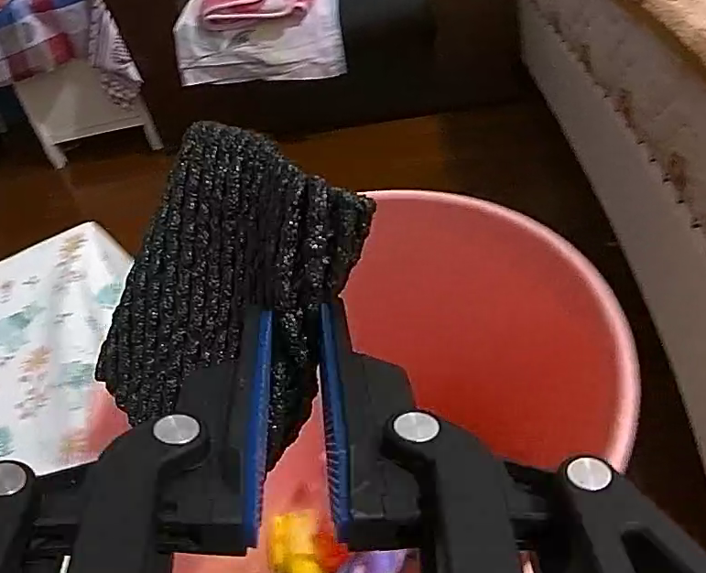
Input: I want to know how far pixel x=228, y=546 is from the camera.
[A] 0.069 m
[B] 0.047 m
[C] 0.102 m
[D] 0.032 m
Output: [A]
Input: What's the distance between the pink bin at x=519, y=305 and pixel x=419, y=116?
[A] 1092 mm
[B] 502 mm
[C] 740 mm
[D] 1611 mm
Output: [A]
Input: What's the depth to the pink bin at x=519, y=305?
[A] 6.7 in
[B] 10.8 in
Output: [B]
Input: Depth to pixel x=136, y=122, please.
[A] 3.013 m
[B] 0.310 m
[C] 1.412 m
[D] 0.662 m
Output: [C]
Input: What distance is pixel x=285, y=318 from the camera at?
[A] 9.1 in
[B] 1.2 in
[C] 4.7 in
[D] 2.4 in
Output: [C]
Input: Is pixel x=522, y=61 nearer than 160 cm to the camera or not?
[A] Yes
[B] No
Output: [A]
